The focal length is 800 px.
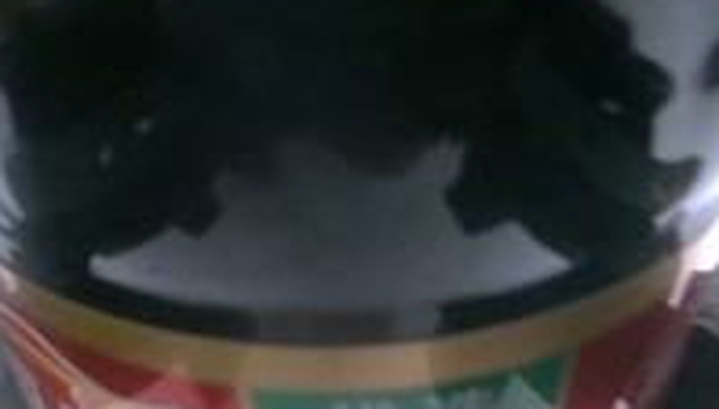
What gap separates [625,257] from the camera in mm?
40

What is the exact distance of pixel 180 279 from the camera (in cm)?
3.4

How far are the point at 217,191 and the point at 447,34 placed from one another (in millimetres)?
11

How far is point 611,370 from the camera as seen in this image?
0.045m

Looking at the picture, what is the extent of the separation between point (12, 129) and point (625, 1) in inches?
0.98

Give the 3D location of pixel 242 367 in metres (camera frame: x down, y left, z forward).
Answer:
(0.007, 0.005, 0.036)

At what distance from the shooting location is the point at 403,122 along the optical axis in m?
0.031

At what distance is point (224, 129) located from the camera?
0.030 meters

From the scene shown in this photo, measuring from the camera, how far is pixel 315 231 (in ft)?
0.108

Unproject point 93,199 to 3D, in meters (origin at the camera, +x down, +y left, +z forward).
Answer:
(0.000, 0.011, 0.033)

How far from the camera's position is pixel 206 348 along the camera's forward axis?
3.6 centimetres

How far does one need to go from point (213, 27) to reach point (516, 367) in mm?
22

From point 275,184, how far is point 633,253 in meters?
0.019

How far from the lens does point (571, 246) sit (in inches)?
1.48

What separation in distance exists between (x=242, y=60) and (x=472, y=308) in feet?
0.052

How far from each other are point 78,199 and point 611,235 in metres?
0.024

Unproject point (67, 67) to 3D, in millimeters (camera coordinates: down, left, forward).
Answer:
(-5, 11, 30)

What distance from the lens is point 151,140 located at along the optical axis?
0.101ft
